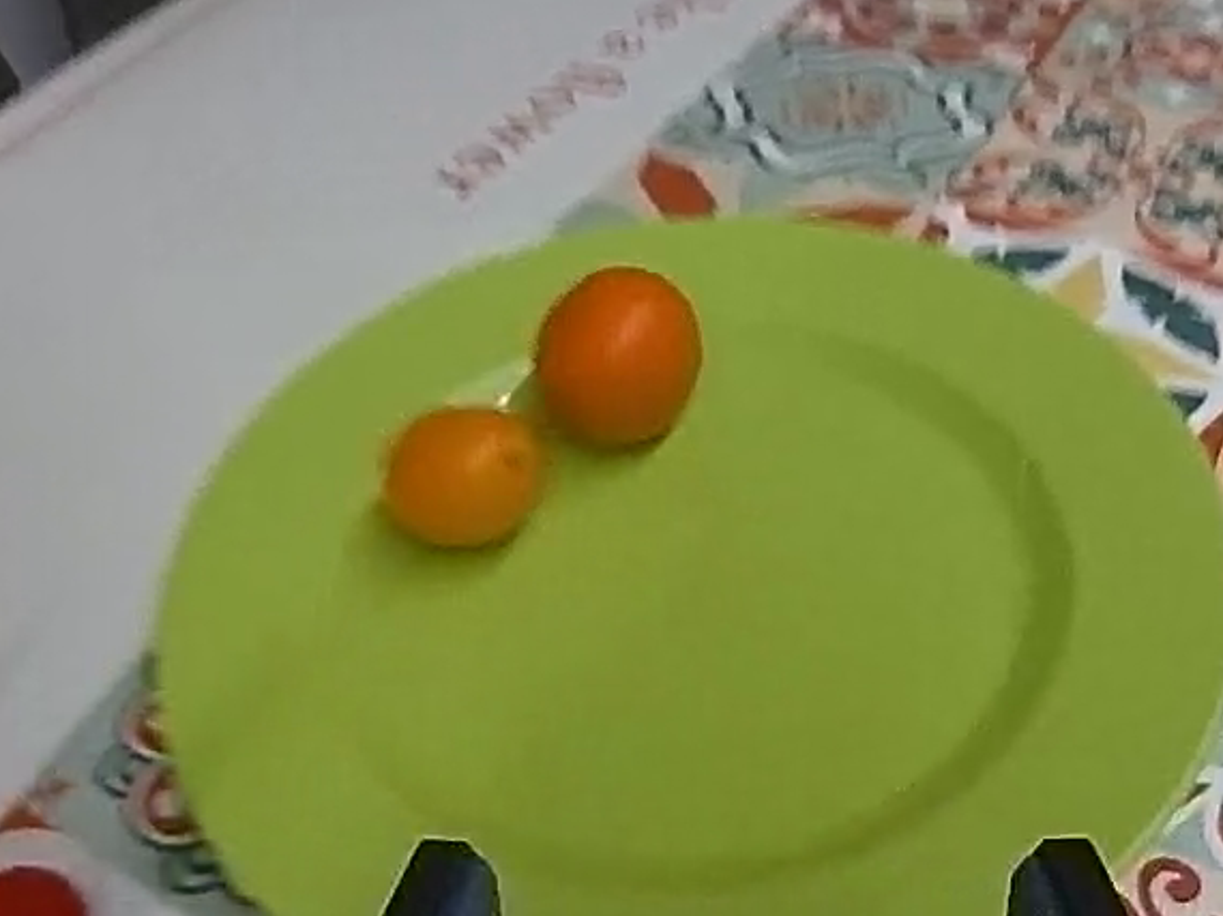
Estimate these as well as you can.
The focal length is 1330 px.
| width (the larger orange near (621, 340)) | 4 cm |
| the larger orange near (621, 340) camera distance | 28 cm |
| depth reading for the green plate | 26 cm |
